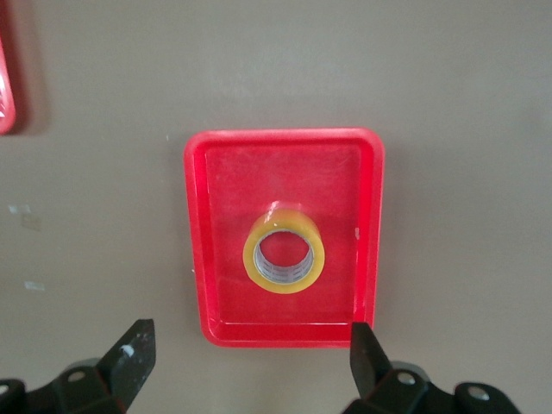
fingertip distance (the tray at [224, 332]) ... 40 centimeters
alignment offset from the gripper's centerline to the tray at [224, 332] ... left by 7 centimeters, down by 18 centimeters
